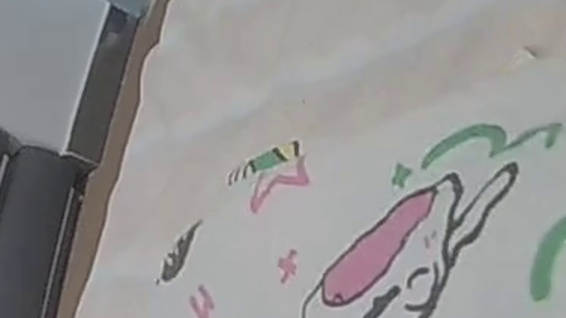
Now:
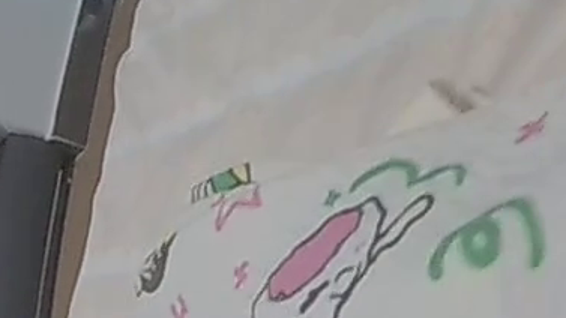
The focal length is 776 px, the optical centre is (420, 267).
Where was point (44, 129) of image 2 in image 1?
[58, 145]
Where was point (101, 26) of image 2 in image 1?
[124, 44]
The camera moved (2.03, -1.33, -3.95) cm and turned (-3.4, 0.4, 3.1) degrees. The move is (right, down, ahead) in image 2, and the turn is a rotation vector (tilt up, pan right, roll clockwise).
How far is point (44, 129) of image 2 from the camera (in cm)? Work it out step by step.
In image 1: (58, 145)
Lens distortion: too large to triangulate
Estimated depth ≈ 182.2 cm
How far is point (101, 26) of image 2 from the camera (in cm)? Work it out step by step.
In image 1: (124, 44)
Lens distortion: too large to triangulate
Estimated depth ≈ 202.3 cm
